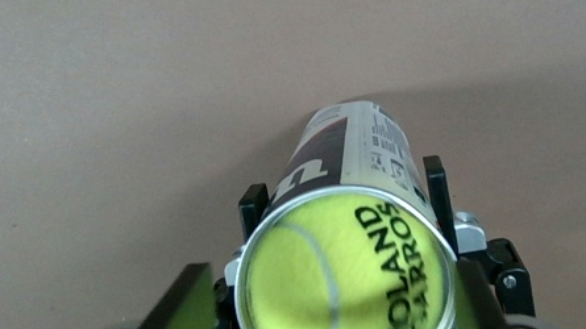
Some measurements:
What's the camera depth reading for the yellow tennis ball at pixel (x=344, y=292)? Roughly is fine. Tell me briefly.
Depth: 163 mm.
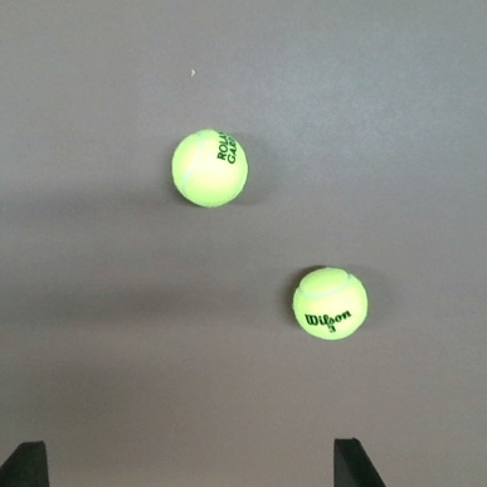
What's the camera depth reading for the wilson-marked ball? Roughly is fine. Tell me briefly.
Depth: 431 mm.
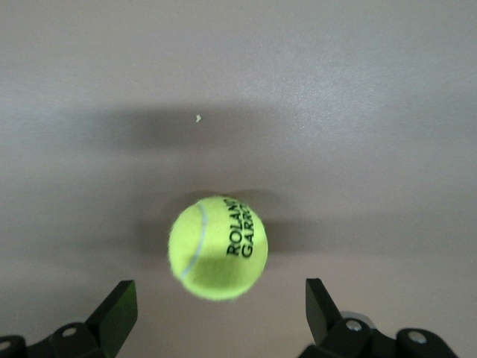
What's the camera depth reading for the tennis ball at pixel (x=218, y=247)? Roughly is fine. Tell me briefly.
Depth: 167 mm.
